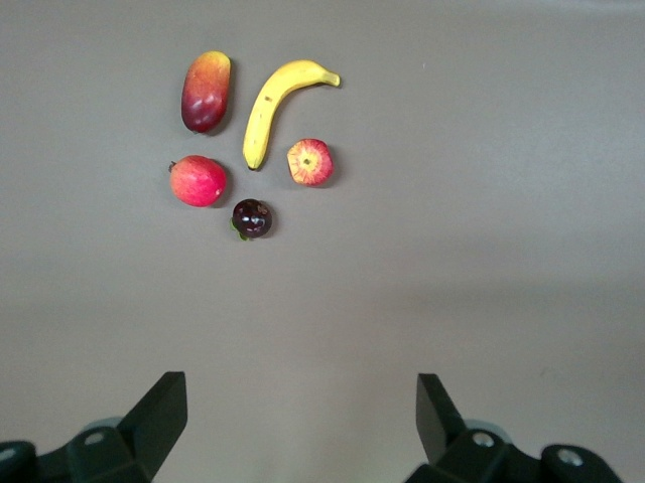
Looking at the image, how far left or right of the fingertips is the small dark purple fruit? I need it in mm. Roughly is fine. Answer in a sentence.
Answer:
To be in line with the small dark purple fruit, the fingertips should slide 101 mm to the left.
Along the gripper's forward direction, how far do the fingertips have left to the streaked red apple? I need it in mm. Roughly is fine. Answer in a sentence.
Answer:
The streaked red apple lies ahead of the gripper tips, along the gripper axis, by 405 mm.
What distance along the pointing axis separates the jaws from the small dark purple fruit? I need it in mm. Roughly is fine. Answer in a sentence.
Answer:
The approach depth from the fingertips to the small dark purple fruit is about 424 mm.
